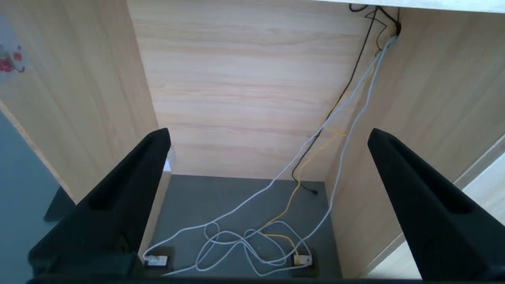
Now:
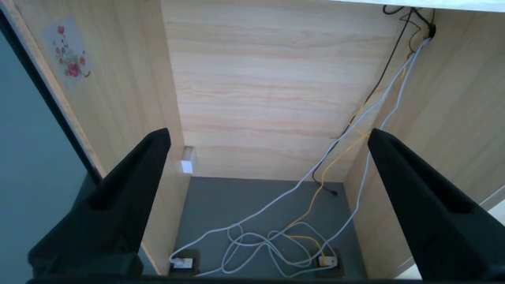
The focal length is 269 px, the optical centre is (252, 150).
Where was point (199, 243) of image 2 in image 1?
[173, 240]
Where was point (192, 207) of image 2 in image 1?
[171, 204]
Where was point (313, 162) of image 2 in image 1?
[292, 160]
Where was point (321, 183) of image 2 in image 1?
[298, 181]
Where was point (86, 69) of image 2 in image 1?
[22, 64]
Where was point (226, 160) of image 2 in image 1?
[205, 158]
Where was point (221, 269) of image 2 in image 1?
[195, 267]
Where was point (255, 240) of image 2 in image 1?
[231, 238]
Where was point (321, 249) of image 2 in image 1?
[295, 248]
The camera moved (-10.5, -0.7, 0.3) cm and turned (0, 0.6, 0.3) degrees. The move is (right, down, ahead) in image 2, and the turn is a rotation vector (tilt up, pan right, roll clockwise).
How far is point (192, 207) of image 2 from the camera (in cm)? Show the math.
In image 1: (171, 204)
Lens distortion: small
Without the rotation = (171, 204) rotated by (0, -0.6, -0.3) degrees = (168, 205)
Parallax in x = 168 - 192 = -24 px
Pixels from centre = 168 - 252 = -84 px
Depth = (focal length * move right - pixels from centre * move ahead) / parallax = (269 * (-10.5) - (-84) * 0.3) / (-24) = (-2824.5 - (-25.2)) / (-24) = -2799.3 / (-24) = 116.6 cm
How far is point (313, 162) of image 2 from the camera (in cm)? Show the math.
In image 1: (292, 160)
Lens distortion: small
Without the rotation = (292, 160) rotated by (0, -0.6, -0.3) degrees = (289, 160)
Parallax in x = 289 - 313 = -24 px
Pixels from centre = 289 - 252 = 37 px
Depth = (focal length * move right - pixels from centre * move ahead) / parallax = (269 * (-10.5) - 37 * 0.3) / (-24) = (-2824.5 - 11.1) / (-24) = -2835.6 / (-24) = 118.1 cm
